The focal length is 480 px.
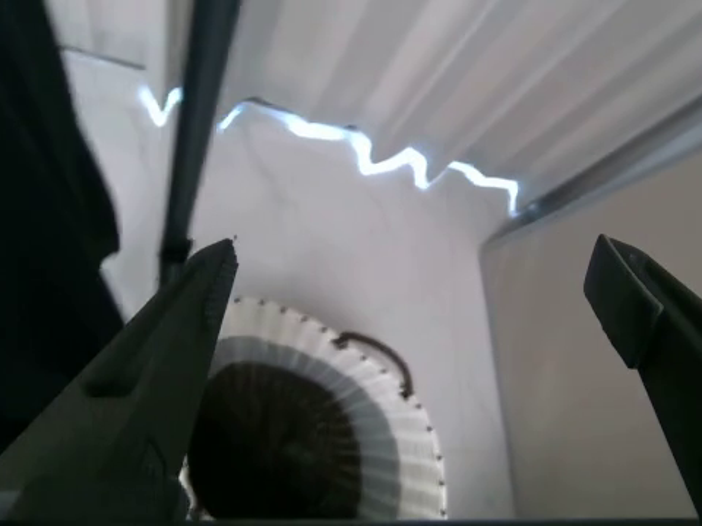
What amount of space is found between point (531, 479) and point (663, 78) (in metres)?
1.060

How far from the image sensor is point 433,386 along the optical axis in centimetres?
126.0

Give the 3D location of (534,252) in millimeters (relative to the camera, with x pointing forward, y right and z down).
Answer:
(1293, 514, -31)

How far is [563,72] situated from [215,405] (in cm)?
110.2

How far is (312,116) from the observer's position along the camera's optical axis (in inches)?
53.67

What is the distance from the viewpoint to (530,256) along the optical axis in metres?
1.300

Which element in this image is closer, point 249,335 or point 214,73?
point 214,73

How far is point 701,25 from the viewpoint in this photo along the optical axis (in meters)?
0.969

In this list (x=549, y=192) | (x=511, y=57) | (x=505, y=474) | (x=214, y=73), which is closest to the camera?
(x=214, y=73)

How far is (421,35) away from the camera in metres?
1.061

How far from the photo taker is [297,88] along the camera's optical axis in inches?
50.00

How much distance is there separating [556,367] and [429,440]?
23.48 inches

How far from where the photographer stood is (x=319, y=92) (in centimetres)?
127.8

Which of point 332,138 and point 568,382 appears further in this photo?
point 332,138

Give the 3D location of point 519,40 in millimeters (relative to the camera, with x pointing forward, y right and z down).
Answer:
(1027, 378, -499)

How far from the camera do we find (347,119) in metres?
1.373

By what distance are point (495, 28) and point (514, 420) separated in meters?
0.983

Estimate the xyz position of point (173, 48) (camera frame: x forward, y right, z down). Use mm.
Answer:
(1041, -384, -466)

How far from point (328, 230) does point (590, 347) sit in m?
0.724

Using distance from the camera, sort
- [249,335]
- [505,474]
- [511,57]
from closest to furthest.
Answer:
[249,335]
[511,57]
[505,474]

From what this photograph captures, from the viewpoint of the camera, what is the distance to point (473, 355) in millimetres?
1333

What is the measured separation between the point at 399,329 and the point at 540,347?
375mm
